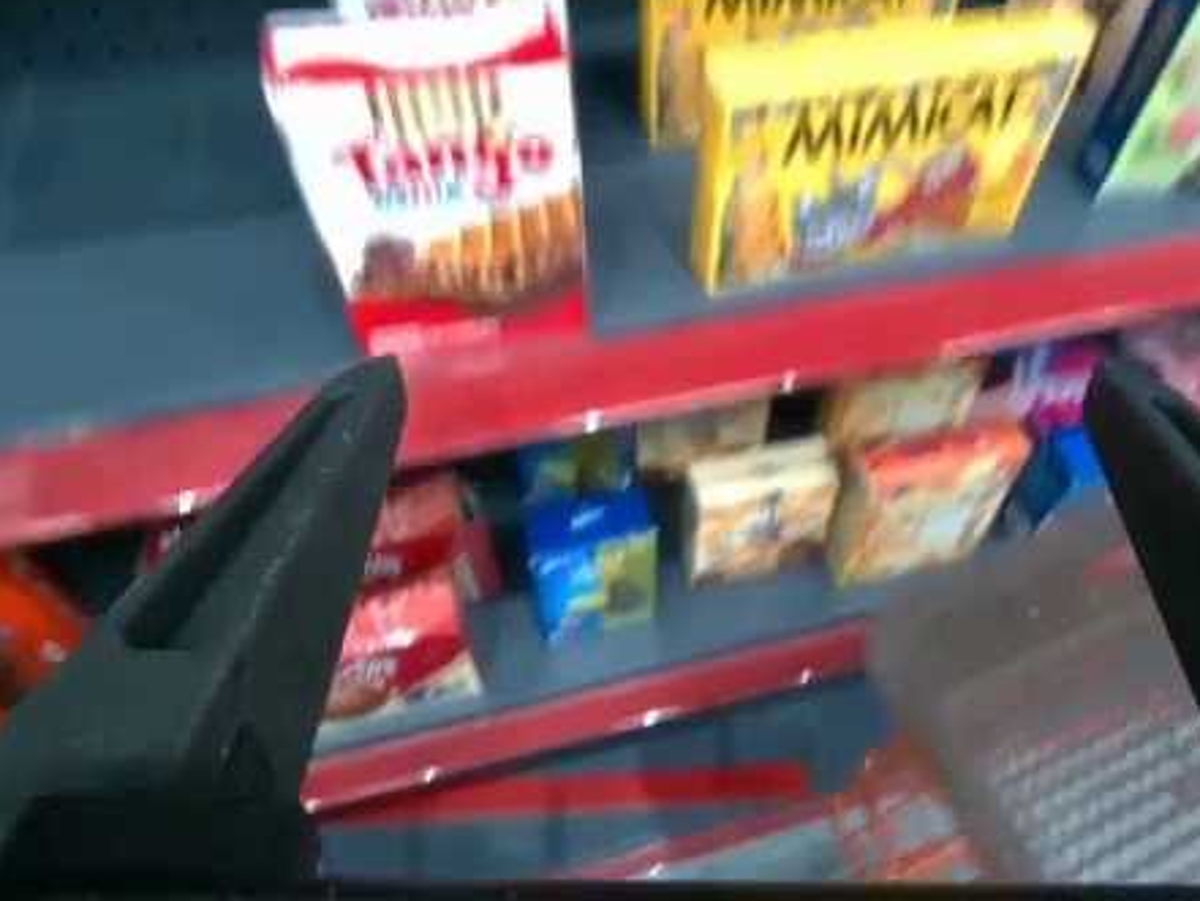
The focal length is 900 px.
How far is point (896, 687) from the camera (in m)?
0.39
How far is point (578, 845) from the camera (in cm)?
105.4
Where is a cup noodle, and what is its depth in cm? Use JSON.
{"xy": [423, 110], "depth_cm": 30.9}
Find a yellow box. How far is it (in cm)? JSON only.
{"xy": [882, 123], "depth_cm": 38.8}
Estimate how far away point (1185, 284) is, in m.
0.50
